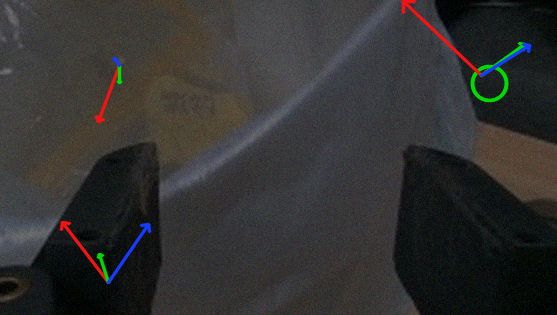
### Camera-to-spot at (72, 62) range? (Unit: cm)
25.6 cm.

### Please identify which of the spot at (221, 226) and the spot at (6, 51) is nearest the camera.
The spot at (221, 226).

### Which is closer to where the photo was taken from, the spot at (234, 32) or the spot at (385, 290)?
The spot at (385, 290).

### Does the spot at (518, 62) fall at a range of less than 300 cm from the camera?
Yep.

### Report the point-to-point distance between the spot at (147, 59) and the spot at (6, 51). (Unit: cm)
6.6 cm.

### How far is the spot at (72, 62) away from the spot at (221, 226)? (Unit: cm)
15.7 cm.

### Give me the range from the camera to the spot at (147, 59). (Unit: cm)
27.7 cm.

